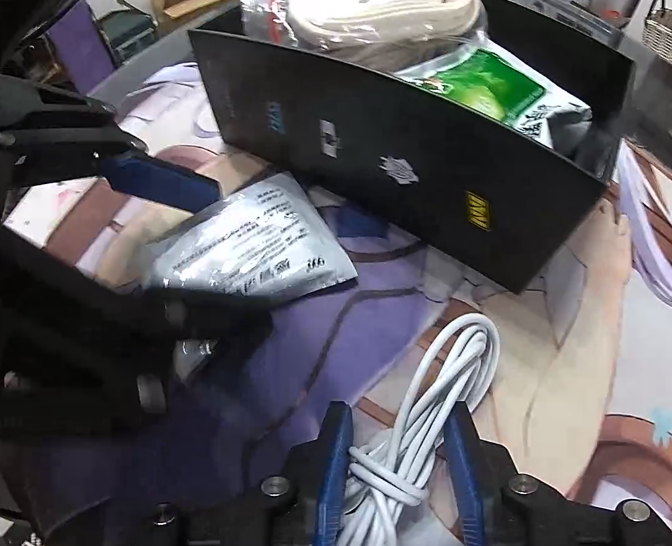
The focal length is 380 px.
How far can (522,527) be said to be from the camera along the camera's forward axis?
57 millimetres

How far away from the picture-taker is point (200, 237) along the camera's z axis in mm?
163

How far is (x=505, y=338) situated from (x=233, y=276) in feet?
0.366

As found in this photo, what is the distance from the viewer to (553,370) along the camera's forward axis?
0.129 m

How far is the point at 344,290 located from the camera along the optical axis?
151 mm

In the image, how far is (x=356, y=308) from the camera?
14.7cm

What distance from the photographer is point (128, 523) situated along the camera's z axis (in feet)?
0.366

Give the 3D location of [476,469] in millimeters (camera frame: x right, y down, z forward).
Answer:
(33, 47, 78)

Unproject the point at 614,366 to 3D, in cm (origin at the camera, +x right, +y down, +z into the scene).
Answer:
(11.8, 3.7, 12.7)

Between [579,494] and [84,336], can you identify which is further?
[579,494]

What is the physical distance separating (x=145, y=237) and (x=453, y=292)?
14.7 cm

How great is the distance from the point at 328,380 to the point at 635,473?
135 mm

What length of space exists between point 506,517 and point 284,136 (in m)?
0.159

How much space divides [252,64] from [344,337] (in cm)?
11.4

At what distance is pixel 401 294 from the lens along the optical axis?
14.9cm

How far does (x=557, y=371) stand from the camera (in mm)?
129

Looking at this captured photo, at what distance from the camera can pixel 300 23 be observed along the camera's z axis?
0.451ft

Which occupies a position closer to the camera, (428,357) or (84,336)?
(84,336)

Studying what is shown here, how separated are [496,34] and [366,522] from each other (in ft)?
0.778

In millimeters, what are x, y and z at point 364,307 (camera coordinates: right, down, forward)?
(11, 13, 147)

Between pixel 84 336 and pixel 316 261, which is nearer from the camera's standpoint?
pixel 84 336
